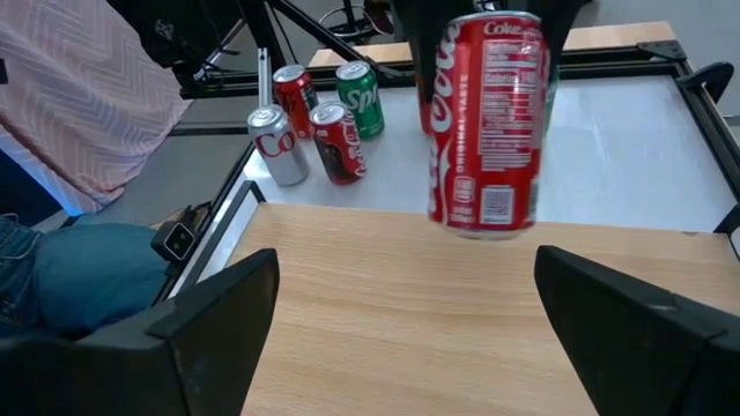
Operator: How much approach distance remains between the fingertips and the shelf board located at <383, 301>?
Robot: roughly 15.9 centimeters
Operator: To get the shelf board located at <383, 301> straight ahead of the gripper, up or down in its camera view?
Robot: down
